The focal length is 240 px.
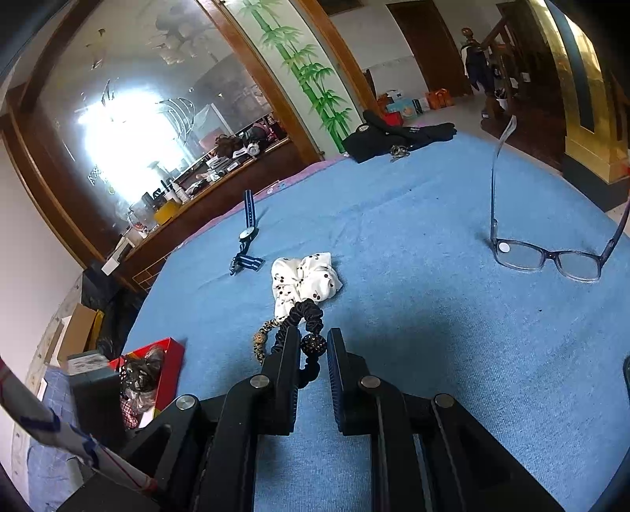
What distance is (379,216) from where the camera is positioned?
0.32 meters

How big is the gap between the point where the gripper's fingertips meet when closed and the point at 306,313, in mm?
15

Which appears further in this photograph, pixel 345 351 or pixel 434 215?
pixel 434 215

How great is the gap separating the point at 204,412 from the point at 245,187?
783 mm

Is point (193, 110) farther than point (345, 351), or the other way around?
point (193, 110)

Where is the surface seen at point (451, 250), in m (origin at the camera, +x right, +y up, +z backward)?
(0.145, 0.022, -0.218)

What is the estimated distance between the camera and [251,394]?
0.07 m

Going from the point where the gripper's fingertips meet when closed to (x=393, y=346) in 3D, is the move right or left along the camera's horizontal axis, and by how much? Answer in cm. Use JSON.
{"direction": "right", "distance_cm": 6.7}

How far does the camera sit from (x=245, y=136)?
72.6 cm

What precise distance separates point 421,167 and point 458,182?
0.09 metres

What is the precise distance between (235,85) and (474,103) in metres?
3.88

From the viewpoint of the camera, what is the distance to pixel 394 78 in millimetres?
2776

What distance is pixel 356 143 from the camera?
1.580ft

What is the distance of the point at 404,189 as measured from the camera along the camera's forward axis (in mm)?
335

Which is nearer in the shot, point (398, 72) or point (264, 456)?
point (264, 456)

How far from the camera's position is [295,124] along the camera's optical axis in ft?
2.14

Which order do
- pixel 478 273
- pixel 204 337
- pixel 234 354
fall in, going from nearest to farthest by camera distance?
pixel 478 273, pixel 234 354, pixel 204 337

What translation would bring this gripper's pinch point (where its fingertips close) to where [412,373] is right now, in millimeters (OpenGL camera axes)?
(76, -41, -30)

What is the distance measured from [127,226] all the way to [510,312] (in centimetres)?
152.5

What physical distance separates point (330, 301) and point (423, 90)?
4465 millimetres

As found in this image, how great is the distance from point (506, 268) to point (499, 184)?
0.15 metres

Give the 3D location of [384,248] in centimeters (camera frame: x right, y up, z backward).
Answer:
(8.5, 2.7, -26.9)

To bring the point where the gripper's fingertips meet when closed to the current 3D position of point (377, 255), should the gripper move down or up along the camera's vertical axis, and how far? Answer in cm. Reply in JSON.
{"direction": "up", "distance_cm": 5.5}

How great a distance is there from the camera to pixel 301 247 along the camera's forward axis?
354 mm

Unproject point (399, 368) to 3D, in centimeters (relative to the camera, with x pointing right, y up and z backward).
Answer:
(6.9, -7.5, -16.9)

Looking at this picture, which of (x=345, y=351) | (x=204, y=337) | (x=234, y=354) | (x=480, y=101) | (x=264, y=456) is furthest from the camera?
(x=480, y=101)

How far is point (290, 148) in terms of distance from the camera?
70.0 cm
